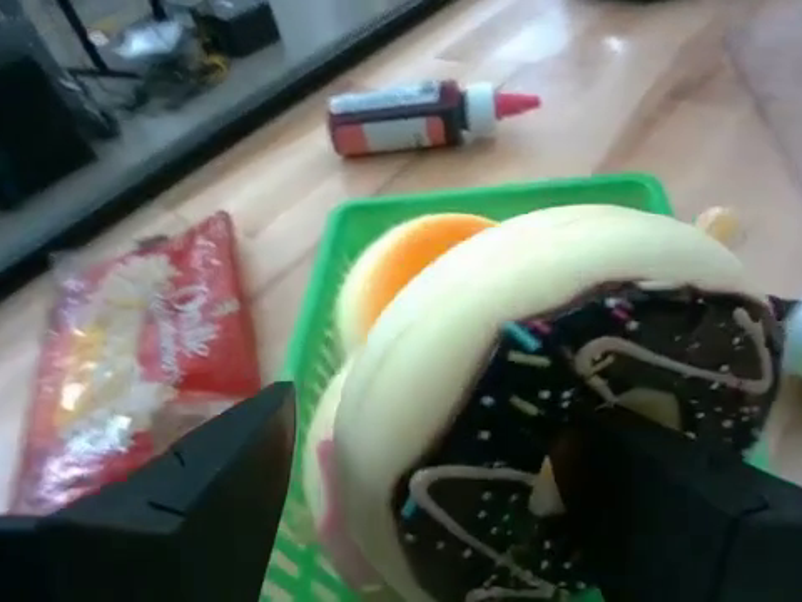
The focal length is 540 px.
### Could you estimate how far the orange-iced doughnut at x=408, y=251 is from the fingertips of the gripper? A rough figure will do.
6 centimetres

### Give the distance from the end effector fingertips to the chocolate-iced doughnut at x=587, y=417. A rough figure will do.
3 centimetres

